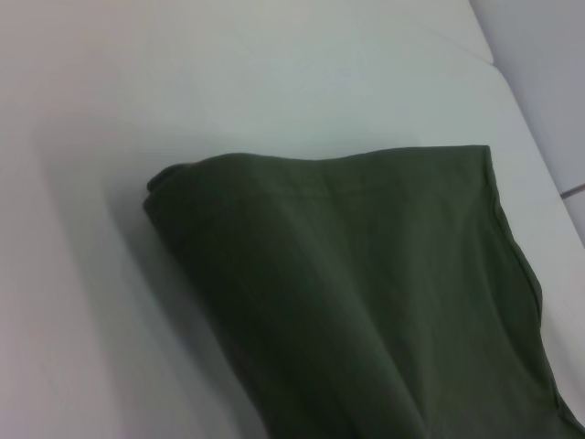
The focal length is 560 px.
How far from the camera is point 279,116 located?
0.291m

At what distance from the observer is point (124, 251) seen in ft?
0.620

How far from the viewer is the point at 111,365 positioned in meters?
0.169

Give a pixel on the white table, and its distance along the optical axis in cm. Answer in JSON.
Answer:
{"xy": [229, 82], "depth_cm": 27.1}

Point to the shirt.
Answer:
(366,312)

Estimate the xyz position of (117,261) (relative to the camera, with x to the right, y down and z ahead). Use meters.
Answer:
(-0.056, 0.013, 0.185)

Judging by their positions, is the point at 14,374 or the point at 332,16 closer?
the point at 14,374

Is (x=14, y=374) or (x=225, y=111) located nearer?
(x=14, y=374)

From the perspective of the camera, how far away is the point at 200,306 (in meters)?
0.203

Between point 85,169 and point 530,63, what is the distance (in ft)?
2.098

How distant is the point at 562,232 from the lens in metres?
0.608

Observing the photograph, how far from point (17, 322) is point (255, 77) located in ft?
0.588

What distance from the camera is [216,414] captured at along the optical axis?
18.9cm

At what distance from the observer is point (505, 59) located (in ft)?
2.306

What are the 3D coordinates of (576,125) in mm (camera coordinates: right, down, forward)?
(339, -113, 658)

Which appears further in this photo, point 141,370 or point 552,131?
point 552,131

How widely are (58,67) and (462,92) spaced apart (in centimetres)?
43.2

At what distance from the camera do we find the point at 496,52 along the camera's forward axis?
2.329 ft

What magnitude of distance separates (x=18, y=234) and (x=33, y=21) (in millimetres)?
84
